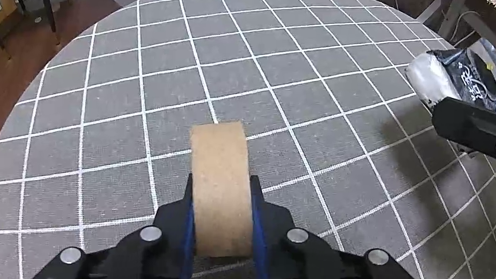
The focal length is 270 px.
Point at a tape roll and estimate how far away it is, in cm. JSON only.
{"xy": [218, 147], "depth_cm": 10.3}
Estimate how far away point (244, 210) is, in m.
0.091
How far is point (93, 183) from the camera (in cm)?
12.9
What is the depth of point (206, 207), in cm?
9.0
